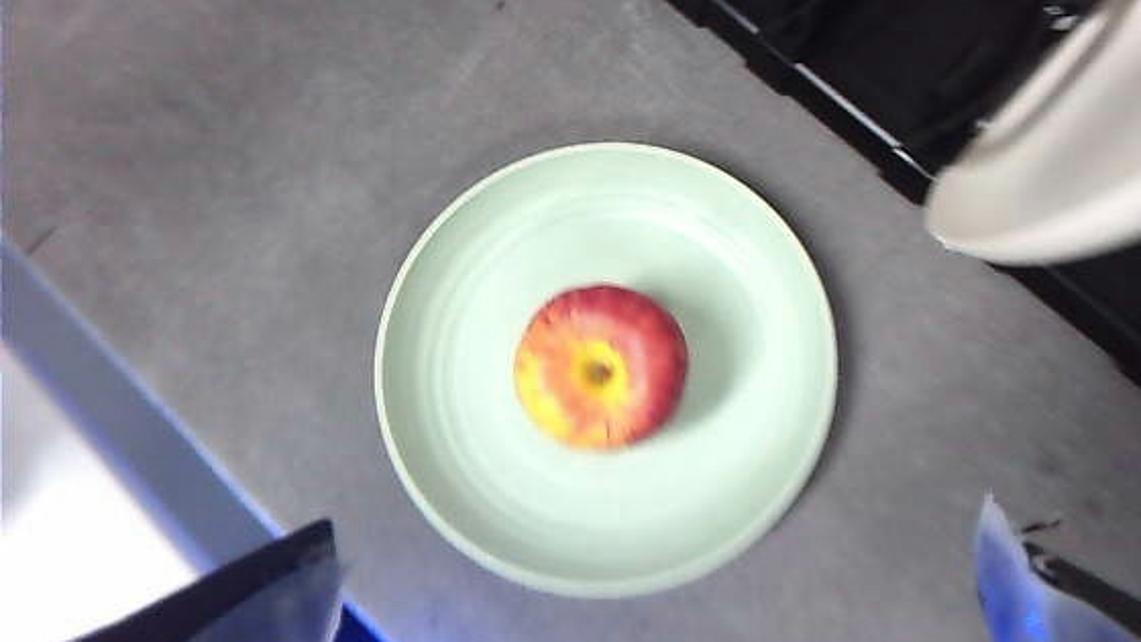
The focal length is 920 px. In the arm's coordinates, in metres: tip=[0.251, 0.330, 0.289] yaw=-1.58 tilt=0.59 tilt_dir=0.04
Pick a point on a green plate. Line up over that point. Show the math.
Green plate: pixel (640, 516)
Going straight down, the gripper lands at: (680, 566)
Error right in the picture ≈ -0.018 m
Error up in the picture ≈ 0.021 m
Picture right, in the arm's axes = (cos(yaw), sin(yaw)) = (cos(-1.58), sin(-1.58)) = (-0.009, -1.000)
Picture up, in the arm's axes = (-sin(yaw), cos(yaw)) = (1.000, -0.009)
Move = error right × picture right + error up × picture up = -0.018 × (-0.009, -1.000) + 0.021 × (1.000, -0.009) = (0.021, 0.018) m
Target = tip + move = (0.251, 0.330) + (0.021, 0.018) = (0.272, 0.348) m
Distance to move = √(0.021² + 0.018²) = 0.028 m
Lined up already (within 0.02 m)? 0.028 ≥ 0.02, so no
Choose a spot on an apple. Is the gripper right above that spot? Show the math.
Apple: pixel (600, 353)
Going straight down, the gripper lands at: (680, 566)
Error right in the picture ≈ -0.032 m
Error up in the picture ≈ 0.079 m
Picture right, in the arm's axes = (cos(yaw), sin(yaw)) = (cos(-1.58), sin(-1.58)) = (-0.009, -1.000)
Picture up, in the arm's axes = (-sin(yaw), cos(yaw)) = (1.000, -0.009)
Move = error right × picture right + error up × picture up = -0.032 × (-0.009, -1.000) + 0.079 × (1.000, -0.009) = (0.079, 0.031) m
Target = tip + move = (0.251, 0.330) + (0.079, 0.031) = (0.330, 0.361) m
Distance to move = √(0.079² + 0.031²) = 0.085 m
Lined up (within 0.02 m)? 0.085 ≥ 0.02, so no
